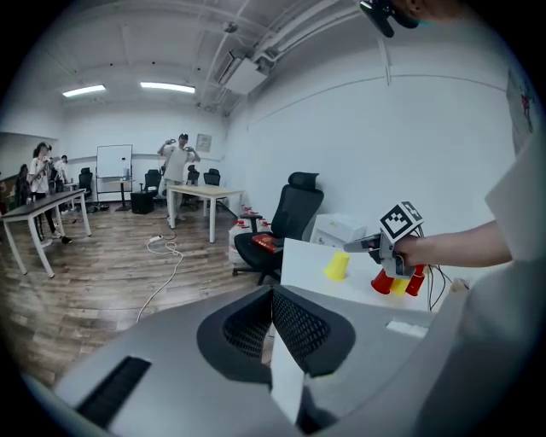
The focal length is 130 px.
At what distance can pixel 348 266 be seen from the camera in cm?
44.6

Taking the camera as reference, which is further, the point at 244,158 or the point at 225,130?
the point at 225,130

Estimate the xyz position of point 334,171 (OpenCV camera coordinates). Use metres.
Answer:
(0.572, -0.440, 1.077)

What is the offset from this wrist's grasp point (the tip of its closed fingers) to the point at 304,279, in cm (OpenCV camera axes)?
(8.8, 12.4, 24.6)

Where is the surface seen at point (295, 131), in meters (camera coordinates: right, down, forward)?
(0.290, -1.105, 1.423)

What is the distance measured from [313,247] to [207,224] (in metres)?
2.404

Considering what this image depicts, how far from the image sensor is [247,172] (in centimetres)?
248.9

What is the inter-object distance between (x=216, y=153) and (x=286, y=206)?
3898 mm

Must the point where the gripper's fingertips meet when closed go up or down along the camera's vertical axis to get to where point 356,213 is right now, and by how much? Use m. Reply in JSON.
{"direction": "up", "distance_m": 0.103}

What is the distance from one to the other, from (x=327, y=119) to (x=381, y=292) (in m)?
1.473

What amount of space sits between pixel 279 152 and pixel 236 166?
5.460 ft

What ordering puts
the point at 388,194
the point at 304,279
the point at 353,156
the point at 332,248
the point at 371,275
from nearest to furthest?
the point at 304,279, the point at 371,275, the point at 332,248, the point at 388,194, the point at 353,156

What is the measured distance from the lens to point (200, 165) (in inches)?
145.99

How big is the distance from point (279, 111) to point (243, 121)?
1.505 m

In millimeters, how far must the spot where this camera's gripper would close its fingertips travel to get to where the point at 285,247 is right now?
430

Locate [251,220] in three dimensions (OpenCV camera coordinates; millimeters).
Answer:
(-222, 8, 1341)

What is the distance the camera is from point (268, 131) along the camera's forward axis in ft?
6.182

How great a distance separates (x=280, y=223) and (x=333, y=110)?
1290 mm

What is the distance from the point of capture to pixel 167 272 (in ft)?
3.608

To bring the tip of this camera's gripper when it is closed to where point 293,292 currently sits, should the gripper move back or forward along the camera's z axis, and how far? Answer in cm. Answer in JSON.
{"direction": "back", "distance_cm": 2.2}

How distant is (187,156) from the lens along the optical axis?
80.85 inches

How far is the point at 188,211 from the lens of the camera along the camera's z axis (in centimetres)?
297.7

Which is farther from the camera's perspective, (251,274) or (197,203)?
(197,203)

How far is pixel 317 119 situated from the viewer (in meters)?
1.147

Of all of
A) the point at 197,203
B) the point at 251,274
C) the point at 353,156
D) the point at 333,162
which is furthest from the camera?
the point at 197,203

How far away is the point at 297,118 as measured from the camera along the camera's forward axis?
1376 mm

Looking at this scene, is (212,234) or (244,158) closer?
(212,234)
